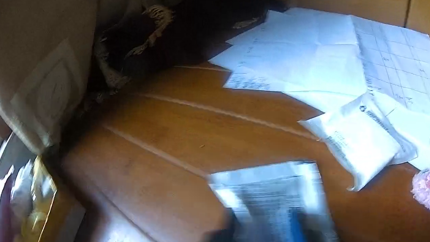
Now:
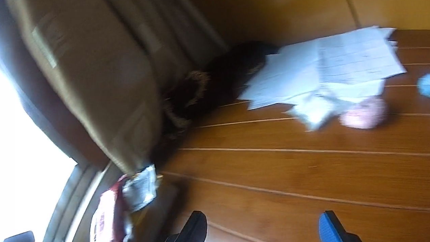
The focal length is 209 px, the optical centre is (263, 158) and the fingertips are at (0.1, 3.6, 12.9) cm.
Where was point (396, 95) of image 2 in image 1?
out of view
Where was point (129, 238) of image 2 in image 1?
out of view
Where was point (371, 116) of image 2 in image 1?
out of view
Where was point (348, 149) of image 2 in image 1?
out of view
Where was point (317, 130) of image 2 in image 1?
[363, 188]
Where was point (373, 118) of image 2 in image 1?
out of view
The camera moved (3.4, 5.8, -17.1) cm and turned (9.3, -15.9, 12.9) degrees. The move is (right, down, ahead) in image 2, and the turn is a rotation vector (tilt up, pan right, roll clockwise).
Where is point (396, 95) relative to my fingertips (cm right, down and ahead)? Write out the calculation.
Same point in image 1: out of view, so can't triangulate
Depth by eye ~ 24.2 cm
Right of the camera ~ 18.8 cm
Down from the camera ~ -9.0 cm
Offset = (right, down, depth) - fingertips = (18.8, -9.0, 24.2) - (0.1, 3.6, 12.9) = (18.7, -12.6, 11.3) cm
Would closing now pinch that exact spot? no
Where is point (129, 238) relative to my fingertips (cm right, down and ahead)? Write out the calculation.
Same point in image 1: out of view, so can't triangulate
Depth by eye ~ 24.1 cm
Right of the camera ~ -19.6 cm
Down from the camera ~ 11.6 cm
Offset = (right, down, depth) - fingertips = (-19.6, 11.6, 24.1) - (0.1, 3.6, 12.9) = (-19.7, 8.0, 11.2) cm
Would closing now pinch that exact spot? no
